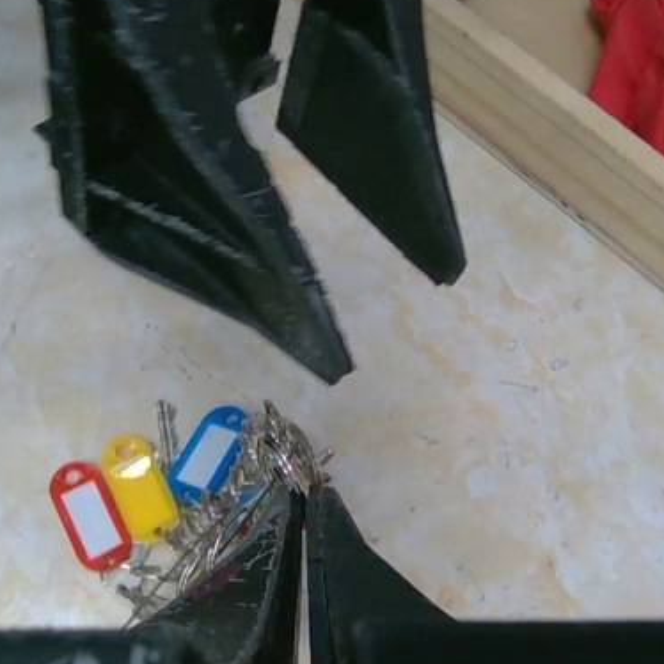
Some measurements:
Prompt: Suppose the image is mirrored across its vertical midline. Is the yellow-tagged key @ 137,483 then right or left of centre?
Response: right

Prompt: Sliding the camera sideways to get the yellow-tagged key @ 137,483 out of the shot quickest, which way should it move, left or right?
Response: right

